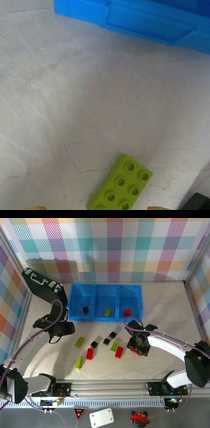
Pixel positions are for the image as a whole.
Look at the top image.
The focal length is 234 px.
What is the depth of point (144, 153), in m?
0.235
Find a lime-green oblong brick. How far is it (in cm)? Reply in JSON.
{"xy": [120, 190], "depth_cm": 21.1}
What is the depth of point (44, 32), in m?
0.218
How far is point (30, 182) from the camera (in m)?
0.217
